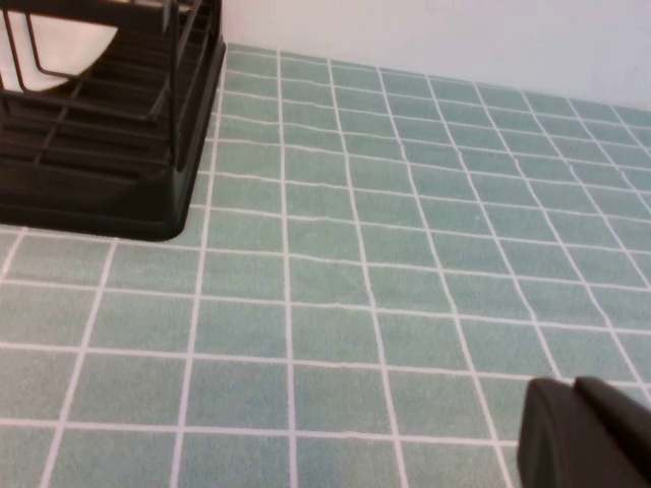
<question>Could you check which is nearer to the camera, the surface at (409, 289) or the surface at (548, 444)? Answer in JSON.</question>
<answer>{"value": "surface at (548, 444)"}</answer>
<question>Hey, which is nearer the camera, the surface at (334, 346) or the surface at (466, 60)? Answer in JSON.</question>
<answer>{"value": "surface at (334, 346)"}</answer>
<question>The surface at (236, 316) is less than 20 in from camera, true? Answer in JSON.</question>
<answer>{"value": true}</answer>
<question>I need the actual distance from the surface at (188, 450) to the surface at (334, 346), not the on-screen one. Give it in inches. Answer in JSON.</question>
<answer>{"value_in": 3.5}</answer>
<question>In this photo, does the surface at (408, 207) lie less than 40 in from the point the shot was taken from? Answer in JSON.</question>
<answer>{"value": true}</answer>
